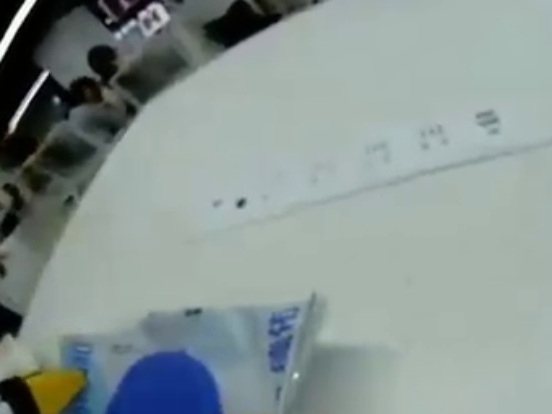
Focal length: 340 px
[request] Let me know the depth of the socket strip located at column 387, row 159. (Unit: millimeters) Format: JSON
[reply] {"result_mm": 230}
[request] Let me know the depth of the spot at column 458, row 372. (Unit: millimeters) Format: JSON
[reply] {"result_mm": 119}
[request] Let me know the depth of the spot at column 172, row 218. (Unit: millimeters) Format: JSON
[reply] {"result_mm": 348}
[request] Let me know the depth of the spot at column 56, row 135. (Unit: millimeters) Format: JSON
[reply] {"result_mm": 1697}
